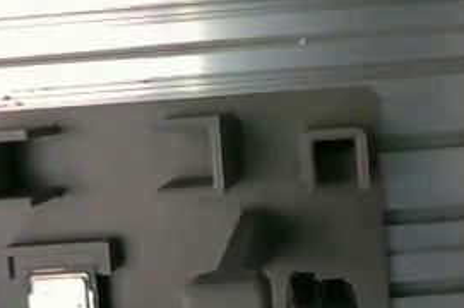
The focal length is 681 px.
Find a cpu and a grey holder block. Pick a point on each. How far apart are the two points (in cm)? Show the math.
Cpu: at (64, 307), depth ≈ 35.1 cm
Grey holder block: at (177, 235), depth ≈ 36.2 cm
Gap in the image plane ≈ 6.7 cm
Depth gap = 36.2 − 35.1 = 1.1 cm
Distance = √(gap in the image plane² + depth gap²) = √(6.7² + 1.1²) = 6.8 cm
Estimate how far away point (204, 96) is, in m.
0.364
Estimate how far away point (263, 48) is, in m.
0.367
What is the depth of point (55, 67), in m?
0.371
